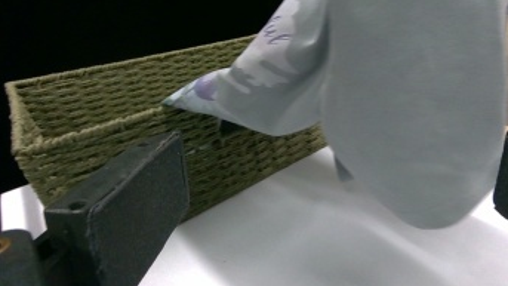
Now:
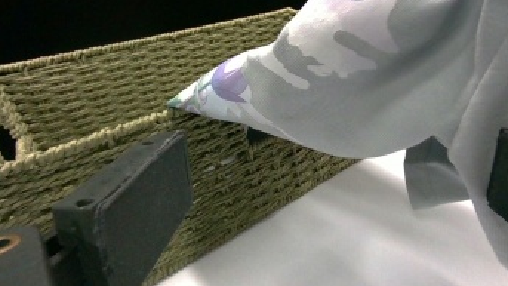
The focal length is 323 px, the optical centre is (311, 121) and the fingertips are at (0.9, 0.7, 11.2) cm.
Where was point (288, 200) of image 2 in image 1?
[253, 181]
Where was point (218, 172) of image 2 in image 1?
[197, 155]
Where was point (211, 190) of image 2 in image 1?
[192, 168]
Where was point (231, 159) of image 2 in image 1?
[208, 145]
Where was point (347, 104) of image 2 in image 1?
[272, 102]
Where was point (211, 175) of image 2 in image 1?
[192, 157]
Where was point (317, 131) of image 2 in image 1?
[257, 118]
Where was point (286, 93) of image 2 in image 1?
[237, 95]
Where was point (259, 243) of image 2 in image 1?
[229, 211]
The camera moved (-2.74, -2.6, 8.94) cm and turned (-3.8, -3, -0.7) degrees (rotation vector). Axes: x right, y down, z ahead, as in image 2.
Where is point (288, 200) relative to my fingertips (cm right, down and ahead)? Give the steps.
Same point in image 1: (253, 181)
Lens distortion: small
Without the rotation = (253, 181) rotated by (3.8, 3, 0.7) degrees = (270, 158)
Parallax in y = 158 - 200 = -42 px
Pixels from centre = 158 - 121 = 37 px
Depth = (focal length * move down - pixels from centre * move ahead) / parallax = (323 * (-2.6) - 37 * 8.94) / (-42) = (-839.8 - 330.78) / (-42) = -1170.58 / (-42) = 27.9 cm
Right of the camera = (x - centre x) * depth / focal length = (288 - 311) * 27.9 / 323 = -2.0 cm
Down from the camera = (y - centre y) * depth / focal length = (200 - 121) * 27.9 / 323 = 6.8 cm
Offset = (right, down, depth) - fingertips = (-2.0, 6.8, 27.9) - (0.9, 0.7, 11.2) = (-2.9, 6.1, 16.7) cm
If I closed now, would that point be between the fingertips? no
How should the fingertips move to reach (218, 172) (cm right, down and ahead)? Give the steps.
Same point in image 1: (197, 155)
Lens distortion: small
Without the rotation = (197, 155) rotated by (3.8, 3, 0.7) degrees = (216, 132)
Parallax in y = 132 - 172 = -40 px
Pixels from centre = 132 - 121 = 11 px
Depth = (focal length * move down - pixels from centre * move ahead) / parallax = (323 * (-2.6) - 11 * 8.94) / (-40) = (-839.8 - 98.34) / (-40) = -938.14 / (-40) = 23.5 cm
Right of the camera = (x - centre x) * depth / focal length = (218 - 311) * 23.5 / 323 = -6.8 cm
Down from the camera = (y - centre y) * depth / focal length = (172 - 121) * 23.5 / 323 = 3.7 cm
Offset = (right, down, depth) - fingertips = (-6.8, 3.7, 23.5) - (0.9, 0.7, 11.2) = (-7.7, 3.0, 12.3) cm
If I closed now, would that point be between the fingertips? no
